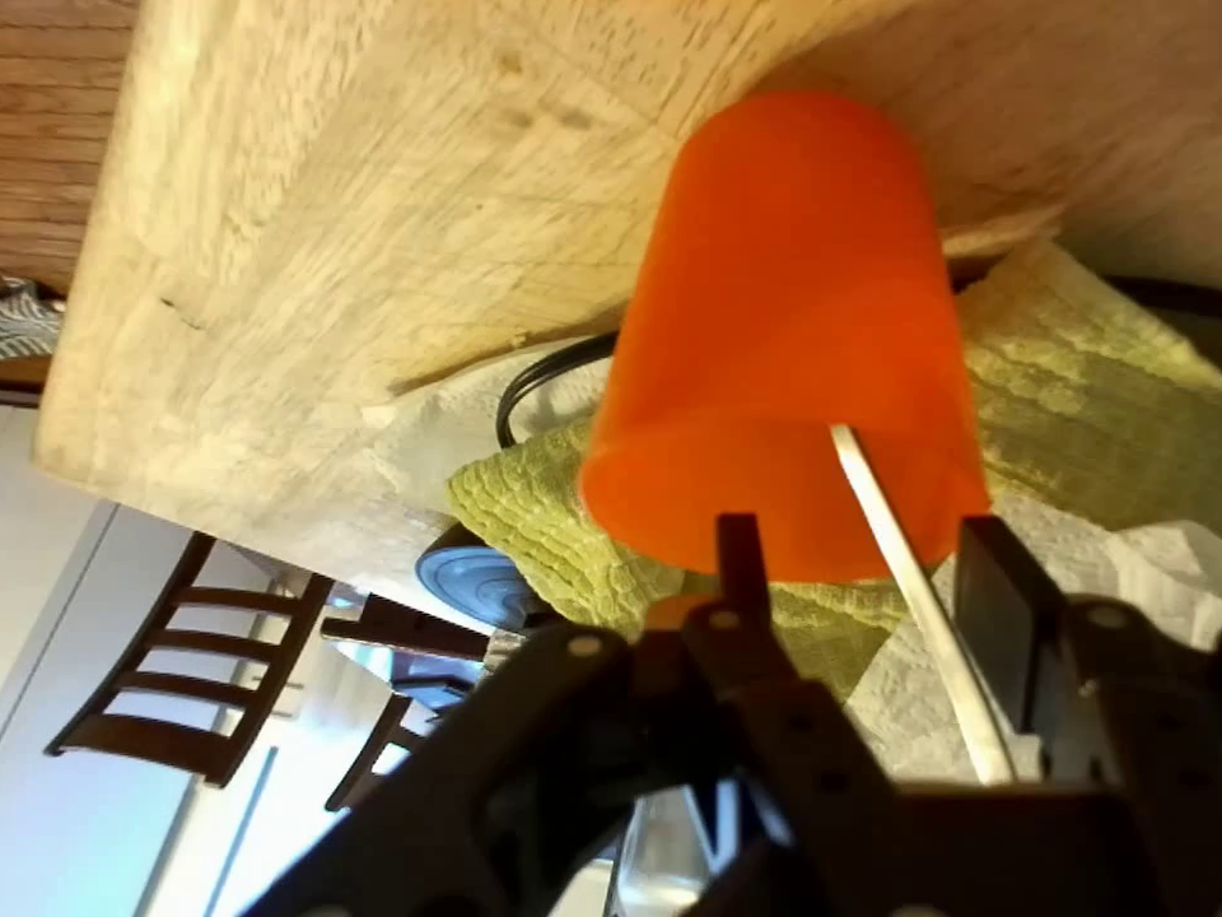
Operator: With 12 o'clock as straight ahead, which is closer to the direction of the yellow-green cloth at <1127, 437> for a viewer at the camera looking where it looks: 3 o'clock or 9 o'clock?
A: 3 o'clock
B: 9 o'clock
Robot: A: 3 o'clock
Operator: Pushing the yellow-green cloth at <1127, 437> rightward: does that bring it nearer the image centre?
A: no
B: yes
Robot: A: no
